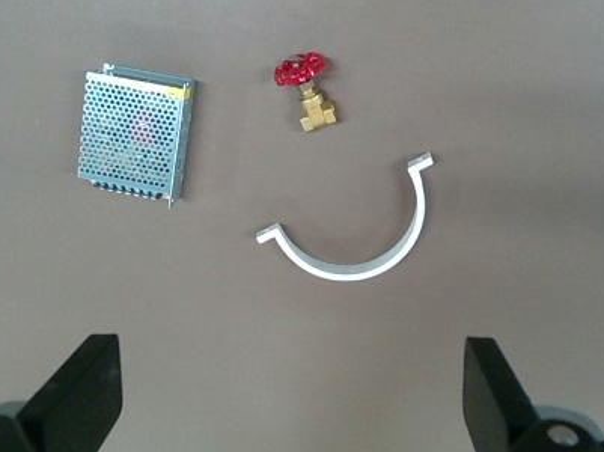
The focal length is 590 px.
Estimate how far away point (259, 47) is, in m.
0.59
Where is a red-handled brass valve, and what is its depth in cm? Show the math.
Location: (298, 73)
Opposite edges: (295, 57), (320, 126)
Apparent span = √((320 − 295)² + (126 − 57)²) = 73 px
Real span ≈ 7.2 cm
Depth = focal length × real span / apparent span = 590 × 7.2 / 73 = 58.2 cm
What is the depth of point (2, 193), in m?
0.64
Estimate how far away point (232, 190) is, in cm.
62.4
